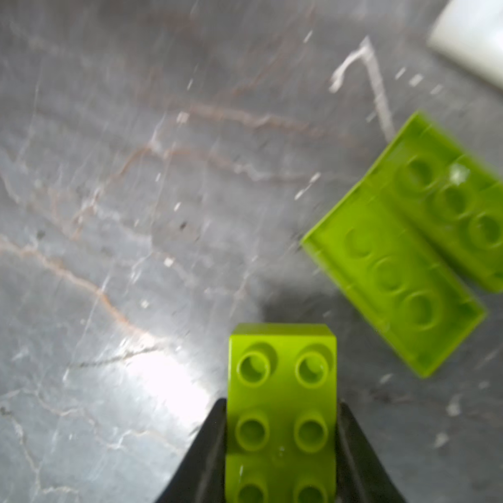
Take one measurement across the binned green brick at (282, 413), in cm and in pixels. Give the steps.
True size ~ 2.9 cm
Opposite edges: (227, 413), (335, 414)
Size in pixels = sqrt((335 - 227)**2 + (414 - 413)**2) = 108 px
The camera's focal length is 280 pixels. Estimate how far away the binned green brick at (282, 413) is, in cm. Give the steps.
Distance from the camera = focal length * true size / size in pixels = 280 * 2.9 / 108 = 7.5 cm
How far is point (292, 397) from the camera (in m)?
0.076
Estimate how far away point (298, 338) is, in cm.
7.8
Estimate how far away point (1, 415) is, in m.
0.114
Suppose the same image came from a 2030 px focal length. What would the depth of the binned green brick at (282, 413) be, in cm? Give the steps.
Distance from the camera = focal length * true size / size in pixels = 2030 * 2.9 / 108 = 54.5 cm
